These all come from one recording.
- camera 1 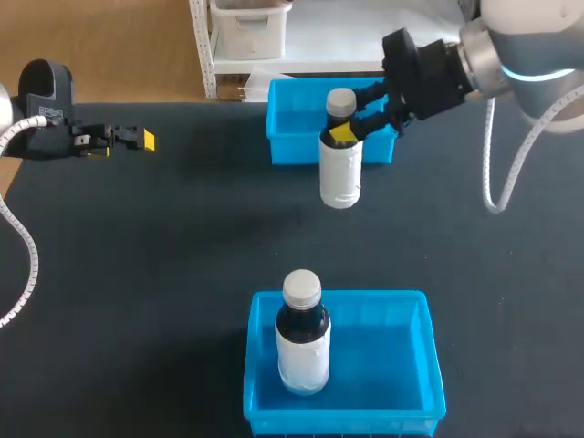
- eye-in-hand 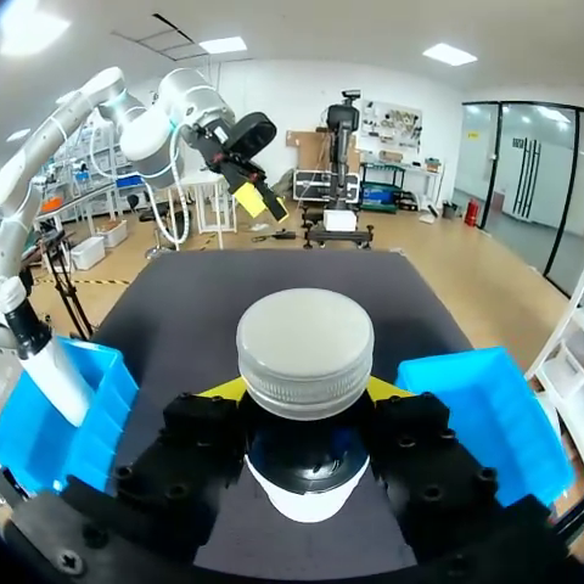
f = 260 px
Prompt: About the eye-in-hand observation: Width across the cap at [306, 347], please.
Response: 0.04 meters

